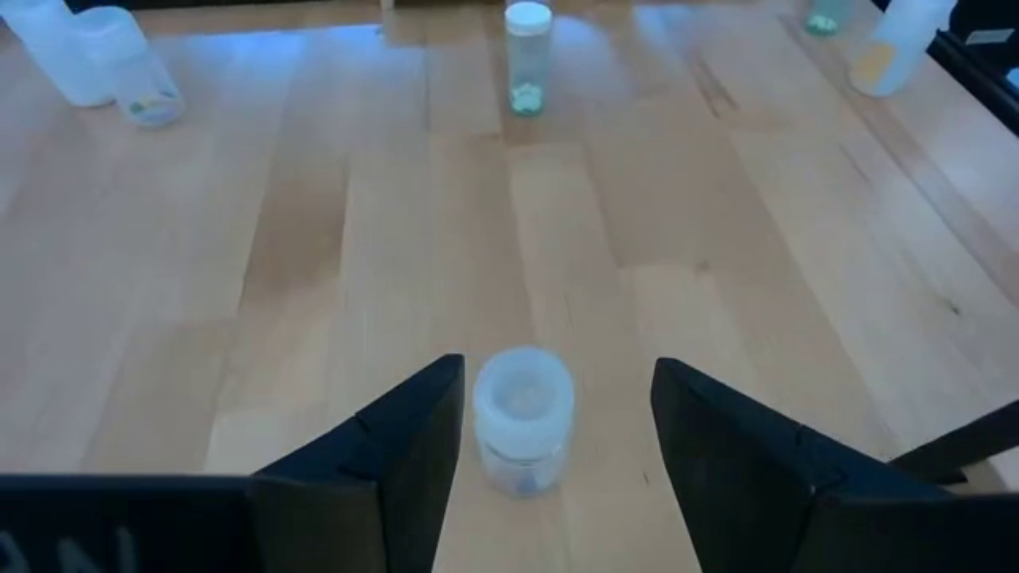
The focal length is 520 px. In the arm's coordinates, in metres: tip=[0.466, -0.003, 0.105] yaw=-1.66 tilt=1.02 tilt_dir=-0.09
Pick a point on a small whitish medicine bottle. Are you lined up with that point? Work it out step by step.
Small whitish medicine bottle: at (526, 381)
Spot straight below the gripper: (542, 522)
Offset right in the picture ~ -0.007 m
Offset up in the picture ~ 0.026 m
Picture right, in the arm's axes = (cos(yaw), sin(yaw)) = (cos(-1.66), sin(-1.66)) = (-0.089, -0.996)
Picture up, in the arm's axes = (-sin(yaw), cos(yaw)) = (0.996, -0.089)
Move = offset right * picture right + offset up * picture up = -0.007 * (-0.089, -0.996) + 0.026 * (0.996, -0.089) = (0.027, 0.005) m
Target = tip + move = (0.466, -0.003) + (0.027, 0.005) = (0.493, 0.002) m
Distance to move = sqrt(0.027**2 + 0.005**2) = 0.027 m
Lined up (within 0.02 m)? 0.027 >= 0.02, so no
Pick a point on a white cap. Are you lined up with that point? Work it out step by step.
White cap: at (112, 34)
Spot straight below the gripper: (542, 522)
Offset right in the picture ~ -0.244 m
Offset up in the picture ~ 0.249 m
Picture right, in the arm's axes = (cos(yaw), sin(yaw)) = (cos(-1.66), sin(-1.66)) = (-0.089, -0.996)
Picture up, in the arm's axes = (-sin(yaw), cos(yaw)) = (0.996, -0.089)
Move = offset right * picture right + offset up * picture up = -0.244 * (-0.089, -0.996) + 0.249 * (0.996, -0.089) = (0.270, 0.221) m
Target = tip + move = (0.466, -0.003) + (0.270, 0.221) = (0.736, 0.218) m
Distance to move = sqrt(0.270**2 + 0.221**2) = 0.349 m
Lined up (within 0.02 m)? 0.349 >= 0.02, so no
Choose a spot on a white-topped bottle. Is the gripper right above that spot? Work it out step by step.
White-topped bottle: at (43, 45)
Spot straight below the gripper: (542, 522)
Offset right in the picture ~ -0.292 m
Offset up in the picture ~ 0.254 m
Picture right, in the arm's axes = (cos(yaw), sin(yaw)) = (cos(-1.66), sin(-1.66)) = (-0.089, -0.996)
Picture up, in the arm's axes = (-sin(yaw), cos(yaw)) = (0.996, -0.089)
Move = offset right * picture right + offset up * picture up = -0.292 * (-0.089, -0.996) + 0.254 * (0.996, -0.089) = (0.279, 0.268) m
Target = tip + move = (0.466, -0.003) + (0.279, 0.268) = (0.745, 0.265) m
Distance to move = sqrt(0.279**2 + 0.268**2) = 0.387 m
Lined up (within 0.02 m)? 0.387 >= 0.02, so no
